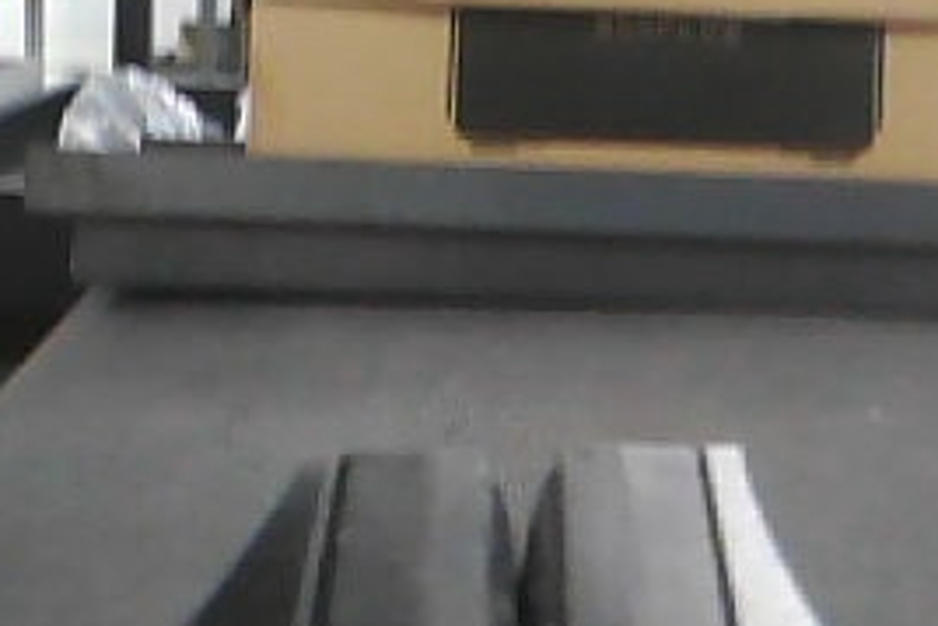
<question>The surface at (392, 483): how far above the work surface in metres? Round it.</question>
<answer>0.22 m</answer>
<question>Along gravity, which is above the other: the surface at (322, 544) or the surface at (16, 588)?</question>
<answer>the surface at (322, 544)</answer>
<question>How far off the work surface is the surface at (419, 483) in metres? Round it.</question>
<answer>0.22 m</answer>
